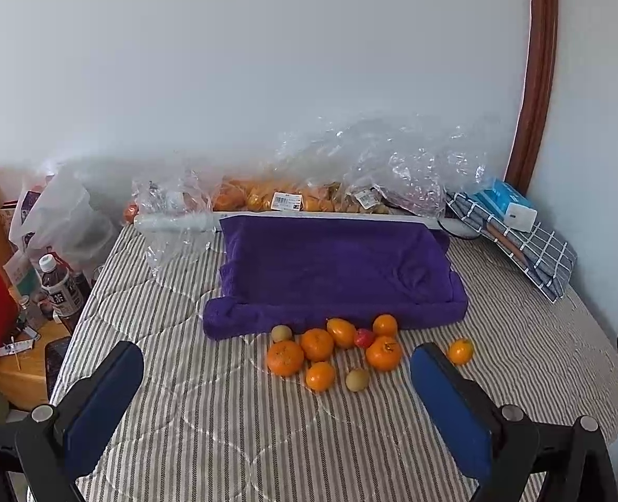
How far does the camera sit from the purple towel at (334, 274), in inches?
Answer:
19.0
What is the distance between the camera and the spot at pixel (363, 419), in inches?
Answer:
12.0
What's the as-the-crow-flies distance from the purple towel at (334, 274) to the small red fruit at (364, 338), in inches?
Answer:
5.6
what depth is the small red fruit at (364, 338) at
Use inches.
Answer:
14.1
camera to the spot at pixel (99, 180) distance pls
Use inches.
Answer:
23.9
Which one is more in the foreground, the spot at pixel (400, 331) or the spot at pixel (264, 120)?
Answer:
spot at pixel (400, 331)
